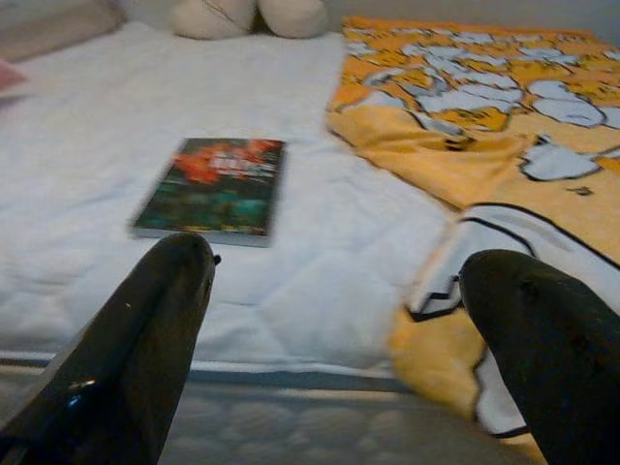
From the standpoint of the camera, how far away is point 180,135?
23.69 inches

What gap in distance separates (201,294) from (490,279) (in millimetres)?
67

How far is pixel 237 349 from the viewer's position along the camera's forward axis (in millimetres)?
363

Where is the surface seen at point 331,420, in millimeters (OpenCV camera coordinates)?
(22, 184, 391)

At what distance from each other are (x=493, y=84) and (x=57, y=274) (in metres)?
0.84

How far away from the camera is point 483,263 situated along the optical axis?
3.72 inches

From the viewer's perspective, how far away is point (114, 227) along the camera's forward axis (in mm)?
417

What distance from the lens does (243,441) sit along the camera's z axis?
0.42m

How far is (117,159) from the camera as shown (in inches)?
20.98

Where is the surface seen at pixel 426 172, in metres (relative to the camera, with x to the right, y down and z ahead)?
(0.140, -0.071, 0.474)

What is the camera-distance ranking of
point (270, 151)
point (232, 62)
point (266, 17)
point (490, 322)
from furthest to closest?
1. point (266, 17)
2. point (232, 62)
3. point (270, 151)
4. point (490, 322)

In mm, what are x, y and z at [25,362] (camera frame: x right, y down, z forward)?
(-268, 123, 379)

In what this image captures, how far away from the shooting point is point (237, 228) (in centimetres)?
40.7

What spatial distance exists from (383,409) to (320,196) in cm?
23.3

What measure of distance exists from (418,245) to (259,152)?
25.2cm

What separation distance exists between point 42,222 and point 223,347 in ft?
0.80

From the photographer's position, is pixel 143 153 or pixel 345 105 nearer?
pixel 143 153

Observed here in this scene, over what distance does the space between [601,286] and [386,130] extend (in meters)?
0.30

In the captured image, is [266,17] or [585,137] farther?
[266,17]

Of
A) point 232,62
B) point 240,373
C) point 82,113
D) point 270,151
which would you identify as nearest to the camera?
point 240,373

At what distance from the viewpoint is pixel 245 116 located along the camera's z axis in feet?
2.21

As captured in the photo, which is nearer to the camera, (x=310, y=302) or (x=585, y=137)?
(x=310, y=302)

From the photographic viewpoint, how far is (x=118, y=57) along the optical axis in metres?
0.99
